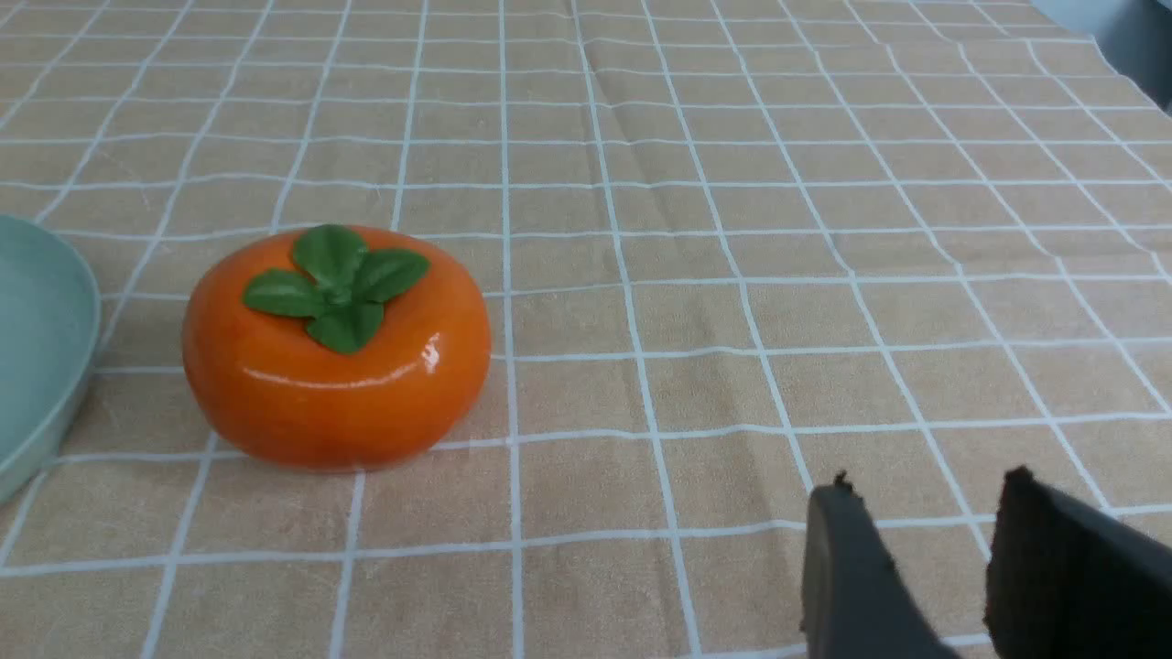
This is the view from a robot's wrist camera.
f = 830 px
Operator: Let me know whether the orange persimmon exceeds 20 cm in width. Return a boolean.
Robot: False
Operator: Guess how far the plate is from the lens. Answer in a sentence.
Robot: That's 30.2 cm.
